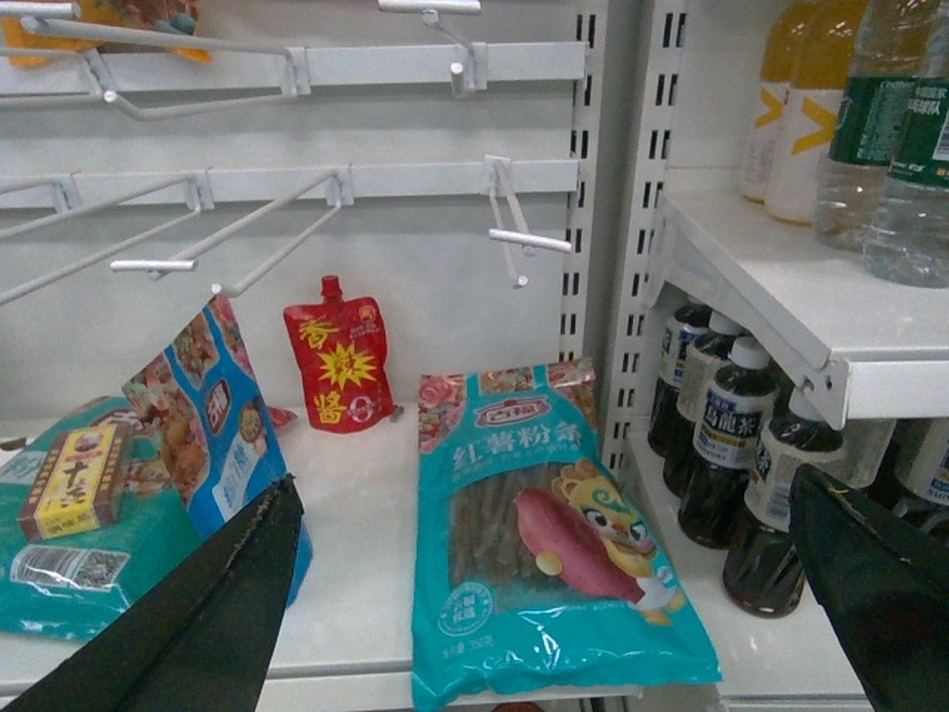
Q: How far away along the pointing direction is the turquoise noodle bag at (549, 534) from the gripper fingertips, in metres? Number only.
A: 0.252
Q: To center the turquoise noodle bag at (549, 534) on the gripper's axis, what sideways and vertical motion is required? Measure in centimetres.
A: right 4.0; down 26.8
